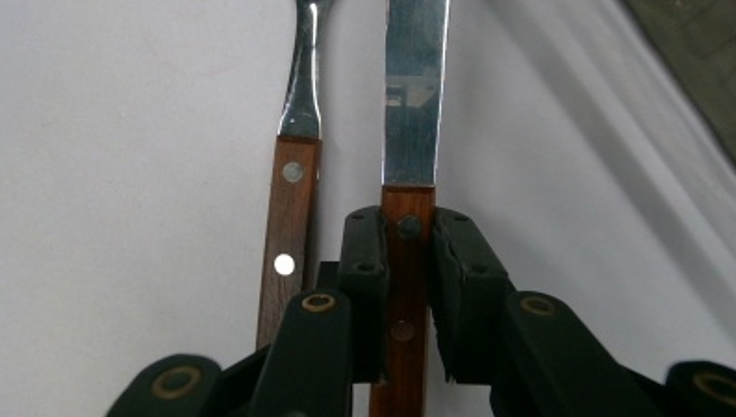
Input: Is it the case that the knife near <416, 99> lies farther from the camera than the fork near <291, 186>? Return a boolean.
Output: False
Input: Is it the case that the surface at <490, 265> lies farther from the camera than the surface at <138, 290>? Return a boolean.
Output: False
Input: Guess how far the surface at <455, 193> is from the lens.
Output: 0.12 m
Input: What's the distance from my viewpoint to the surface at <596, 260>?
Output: 0.12 m
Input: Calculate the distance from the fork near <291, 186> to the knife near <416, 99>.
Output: 0.05 m
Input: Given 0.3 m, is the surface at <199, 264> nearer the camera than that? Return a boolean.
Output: True
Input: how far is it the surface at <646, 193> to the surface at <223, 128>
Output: 0.13 m
